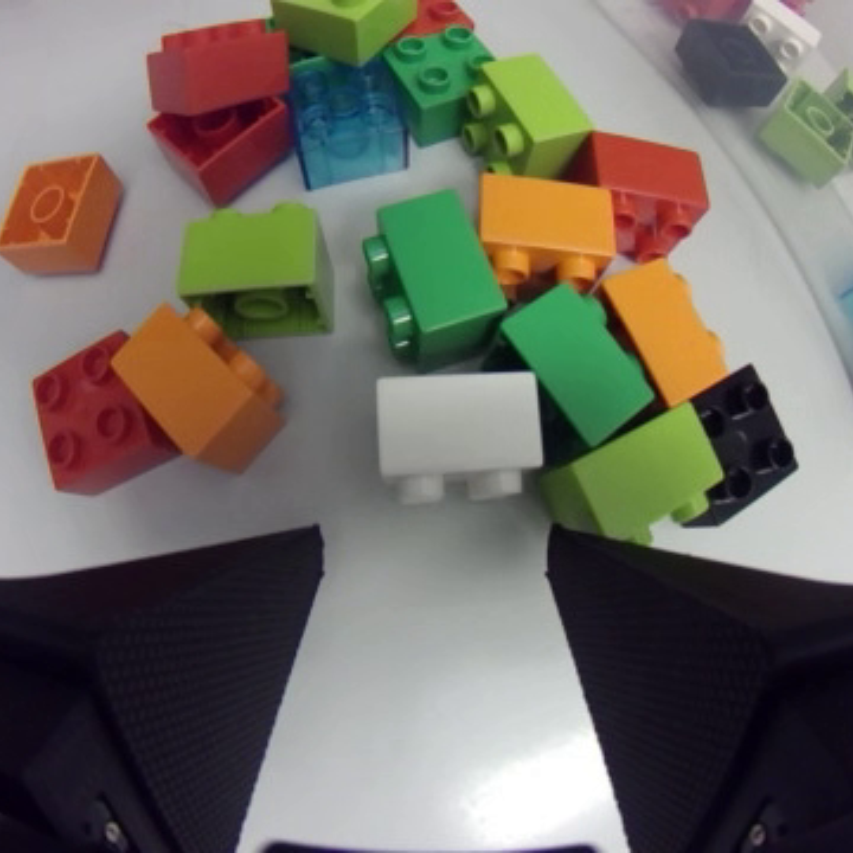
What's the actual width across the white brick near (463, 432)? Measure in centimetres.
Looks like 2.0 centimetres.
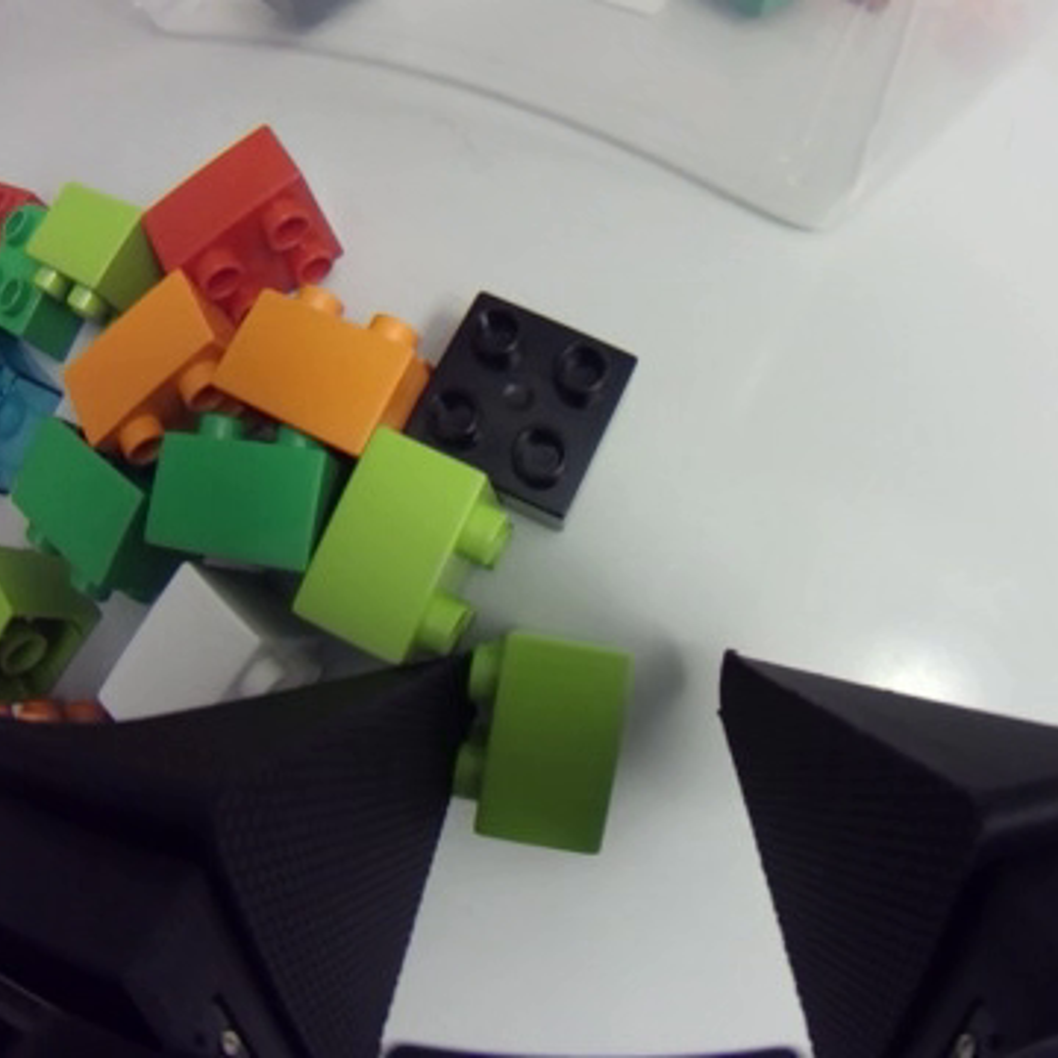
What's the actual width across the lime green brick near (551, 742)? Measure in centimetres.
Looks like 2.0 centimetres.
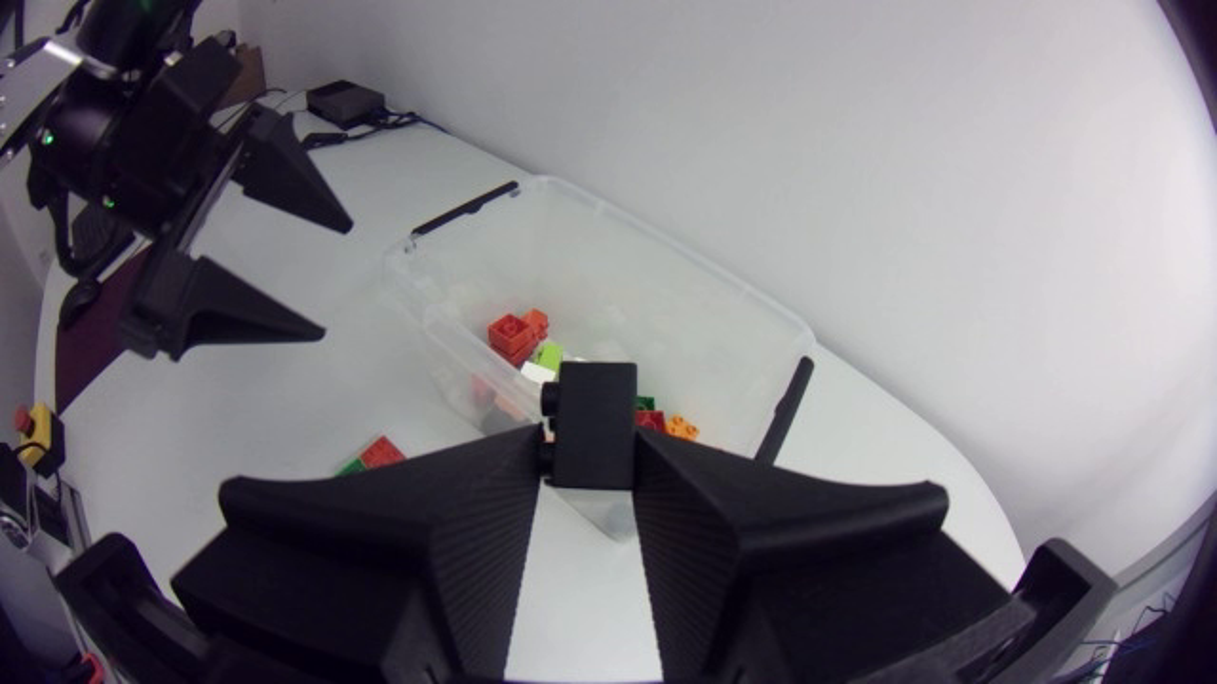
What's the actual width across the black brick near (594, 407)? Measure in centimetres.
Looks like 2.0 centimetres.
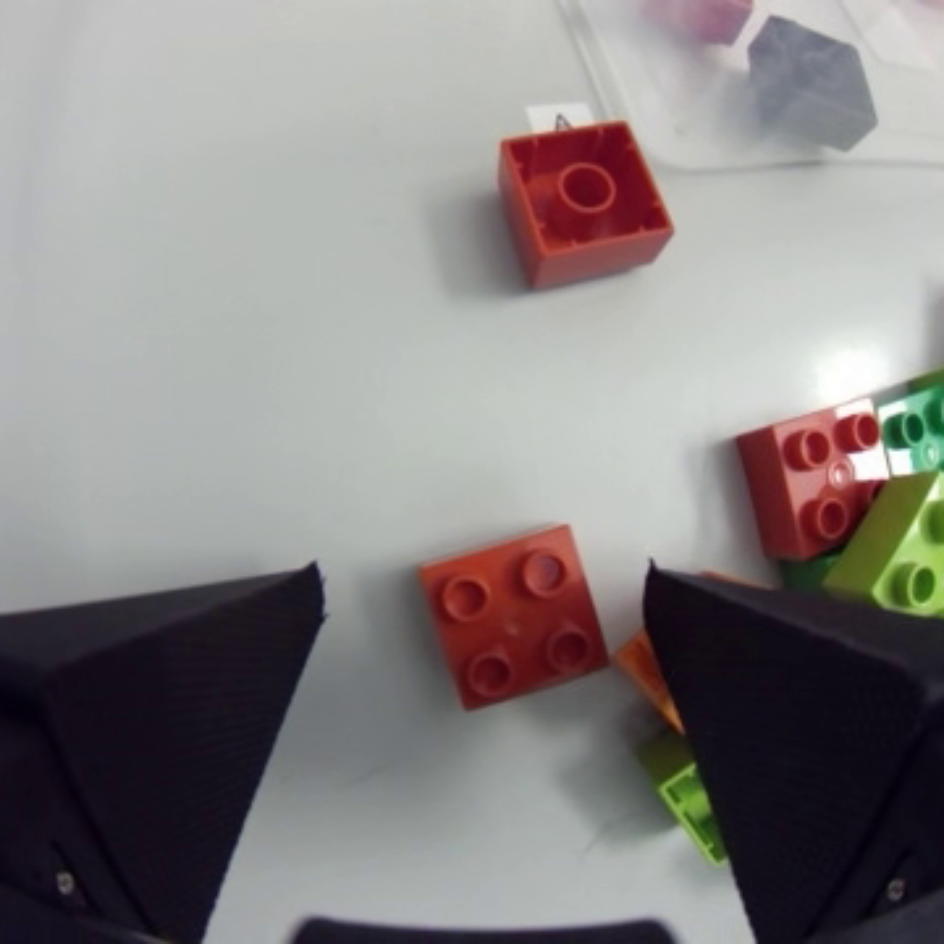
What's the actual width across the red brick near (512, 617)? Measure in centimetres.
Looks like 3.0 centimetres.
